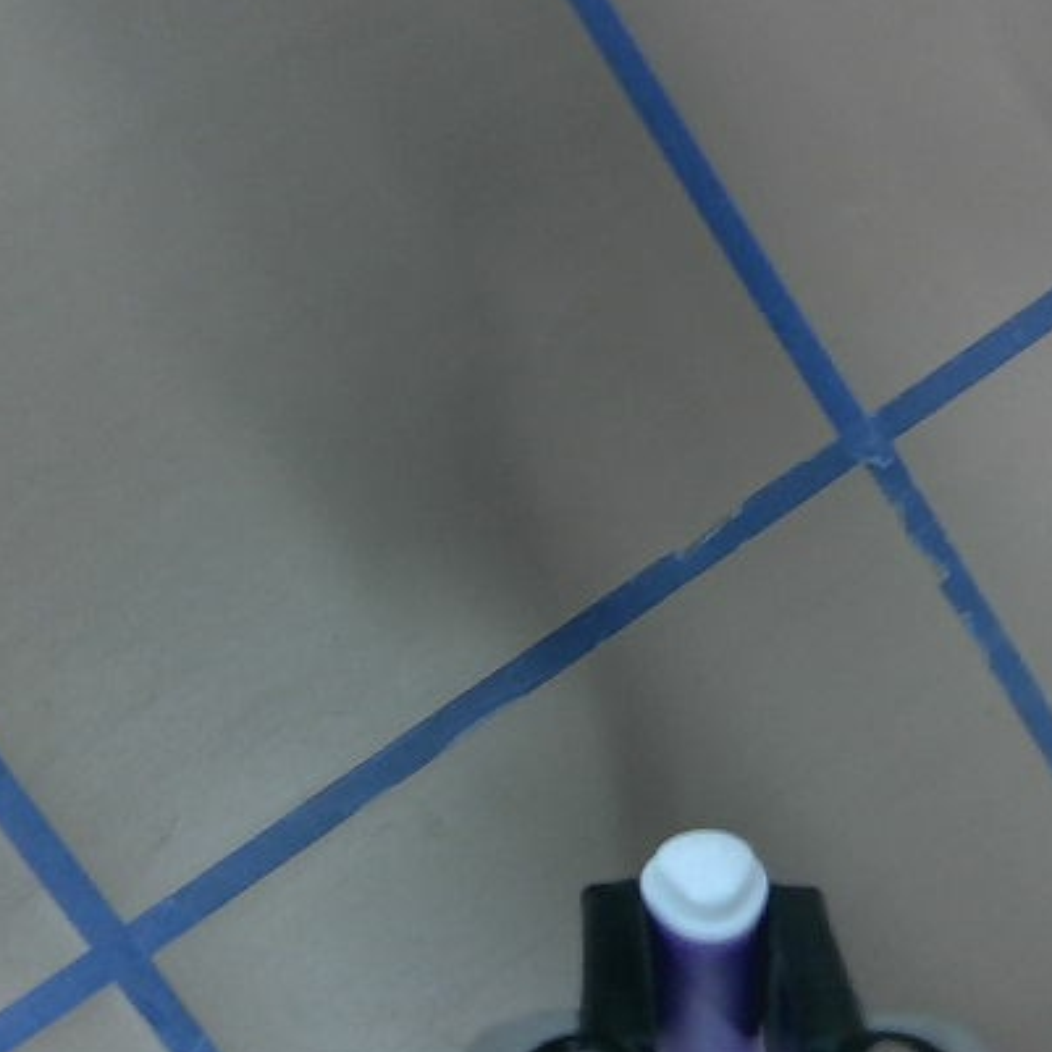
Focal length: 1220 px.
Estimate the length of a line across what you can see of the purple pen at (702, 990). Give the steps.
Physical size ≈ 1.1 cm
Opposite edges: (659, 990), (762, 990)
Size in pixels = 762 - 659 = 103 px
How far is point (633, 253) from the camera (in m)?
0.336
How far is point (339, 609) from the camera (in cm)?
32.2
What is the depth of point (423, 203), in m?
0.326
